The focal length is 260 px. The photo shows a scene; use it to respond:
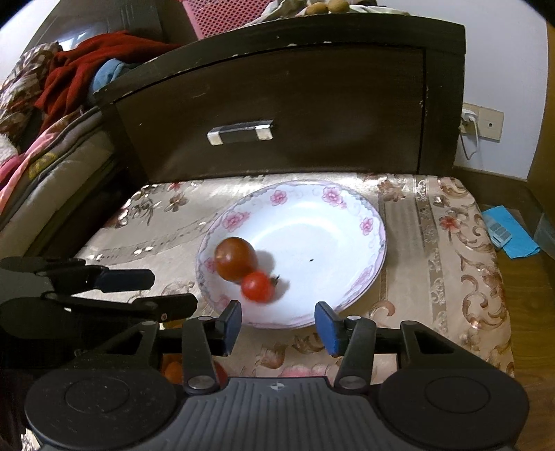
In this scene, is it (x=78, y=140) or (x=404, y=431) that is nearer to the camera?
(x=404, y=431)

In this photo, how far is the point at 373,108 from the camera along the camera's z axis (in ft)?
0.79

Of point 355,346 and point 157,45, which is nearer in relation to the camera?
point 355,346

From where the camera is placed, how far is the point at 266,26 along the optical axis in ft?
0.65

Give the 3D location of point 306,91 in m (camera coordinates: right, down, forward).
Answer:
(0.031, -0.172, 0.251)

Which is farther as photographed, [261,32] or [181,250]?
[181,250]

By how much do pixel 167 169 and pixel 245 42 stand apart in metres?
0.25

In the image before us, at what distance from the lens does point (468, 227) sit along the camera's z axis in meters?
0.23

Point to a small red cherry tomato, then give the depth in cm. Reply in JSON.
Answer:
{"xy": [257, 286], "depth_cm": 21.6}

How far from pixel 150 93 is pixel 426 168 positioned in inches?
15.33

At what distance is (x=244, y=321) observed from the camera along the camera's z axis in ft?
0.62

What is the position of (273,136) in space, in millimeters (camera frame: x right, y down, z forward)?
(-7, -138, 306)

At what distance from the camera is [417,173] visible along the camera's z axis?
28.1 centimetres

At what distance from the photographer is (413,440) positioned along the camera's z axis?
35 millimetres

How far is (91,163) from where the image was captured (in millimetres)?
361

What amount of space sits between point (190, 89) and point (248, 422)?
0.35m

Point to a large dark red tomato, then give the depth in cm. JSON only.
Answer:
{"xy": [235, 258], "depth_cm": 21.9}

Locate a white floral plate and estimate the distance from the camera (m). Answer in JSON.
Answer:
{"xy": [346, 208], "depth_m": 0.261}

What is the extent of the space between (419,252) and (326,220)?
0.10 metres

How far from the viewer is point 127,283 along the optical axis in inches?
7.10
